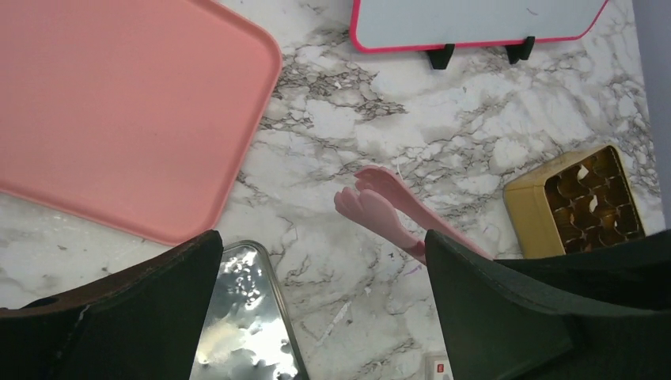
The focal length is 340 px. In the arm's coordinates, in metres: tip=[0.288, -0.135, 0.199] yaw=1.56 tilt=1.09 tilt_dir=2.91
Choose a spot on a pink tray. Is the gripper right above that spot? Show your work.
Pink tray: pixel (138, 79)
Where the gripper would land: (249, 245)
Offset right in the image ≈ -0.101 m
Offset up in the image ≈ 0.140 m
Image right, in the arm's axes = (cos(yaw), sin(yaw)) = (cos(1.56), sin(1.56)) = (0.011, 1.000)
Image up, in the arm's axes = (-sin(yaw), cos(yaw)) = (-1.000, 0.011)
Move = offset right × image right + offset up × image up = -0.101 × (0.011, 1.000) + 0.140 × (-1.000, 0.011) = (-0.141, -0.099) m
New position = tip + move = (0.288, -0.135) + (-0.141, -0.099) = (0.147, -0.234) m
Length of the move = √((-0.141)² + (-0.099)²) = 0.172 m
Lined up (within 0.02 m)? 0.172 ≥ 0.02, so no
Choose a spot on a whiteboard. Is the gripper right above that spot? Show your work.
Whiteboard: pixel (397, 25)
Where the gripper would land: (249, 245)
Offset right in the image ≈ 0.136 m
Offset up in the image ≈ 0.231 m
Image right, in the arm's axes = (cos(yaw), sin(yaw)) = (cos(1.56), sin(1.56)) = (0.011, 1.000)
Image up, in the arm's axes = (-sin(yaw), cos(yaw)) = (-1.000, 0.011)
Move = offset right × image right + offset up × image up = 0.136 × (0.011, 1.000) + 0.231 × (-1.000, 0.011) = (-0.230, 0.139) m
New position = tip + move = (0.288, -0.135) + (-0.230, 0.139) = (0.058, 0.004) m
Length of the move = √((-0.230)² + 0.139²) = 0.269 m
Lined up (within 0.02 m)? 0.269 ≥ 0.02, so no
